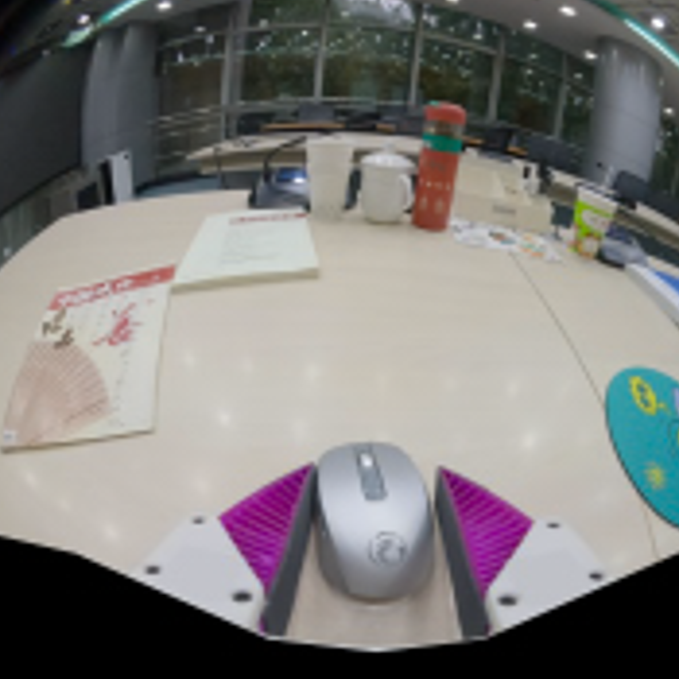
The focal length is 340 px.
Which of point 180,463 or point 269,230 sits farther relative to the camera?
point 269,230

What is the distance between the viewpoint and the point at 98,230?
23.46 inches

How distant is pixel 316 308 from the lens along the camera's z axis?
350 millimetres

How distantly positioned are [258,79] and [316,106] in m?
1.326

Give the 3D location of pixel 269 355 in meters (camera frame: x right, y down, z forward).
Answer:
(-0.061, 0.013, 0.293)

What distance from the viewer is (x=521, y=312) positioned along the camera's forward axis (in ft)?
1.178

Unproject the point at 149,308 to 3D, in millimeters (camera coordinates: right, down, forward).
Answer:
(-217, -35, 341)

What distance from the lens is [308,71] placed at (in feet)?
12.126

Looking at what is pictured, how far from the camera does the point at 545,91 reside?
3551 mm

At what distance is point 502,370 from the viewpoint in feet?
0.922

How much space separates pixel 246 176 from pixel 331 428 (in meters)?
2.228

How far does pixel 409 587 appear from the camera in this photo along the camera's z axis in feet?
0.409

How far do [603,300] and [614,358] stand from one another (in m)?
0.162

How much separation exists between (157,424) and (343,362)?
16.3cm

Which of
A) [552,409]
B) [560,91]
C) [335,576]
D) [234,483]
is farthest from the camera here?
[560,91]

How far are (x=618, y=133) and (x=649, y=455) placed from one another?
14.390 ft

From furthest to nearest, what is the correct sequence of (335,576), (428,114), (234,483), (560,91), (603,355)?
(560,91), (428,114), (603,355), (234,483), (335,576)

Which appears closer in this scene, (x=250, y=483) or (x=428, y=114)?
(x=250, y=483)

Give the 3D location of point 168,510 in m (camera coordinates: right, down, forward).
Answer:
(-0.112, 0.107, 0.176)

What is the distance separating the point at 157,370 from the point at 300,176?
22.02 inches

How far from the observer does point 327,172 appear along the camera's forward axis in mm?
501

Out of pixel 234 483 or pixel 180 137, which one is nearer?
pixel 234 483

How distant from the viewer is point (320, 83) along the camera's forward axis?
12.578 feet
